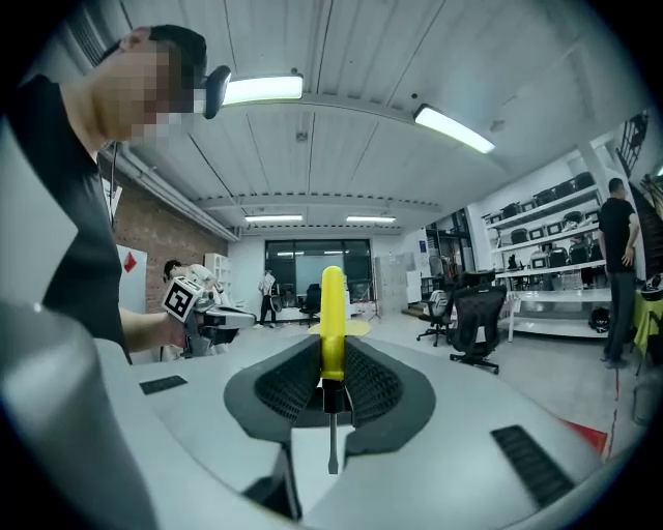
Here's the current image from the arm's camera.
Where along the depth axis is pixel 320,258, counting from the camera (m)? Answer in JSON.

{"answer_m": 4.85}

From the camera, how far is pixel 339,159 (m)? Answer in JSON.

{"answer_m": 2.10}

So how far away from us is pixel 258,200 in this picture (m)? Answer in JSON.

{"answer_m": 2.83}

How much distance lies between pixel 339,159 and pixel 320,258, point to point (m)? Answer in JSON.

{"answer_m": 3.13}

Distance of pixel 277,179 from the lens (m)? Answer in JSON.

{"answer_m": 2.46}

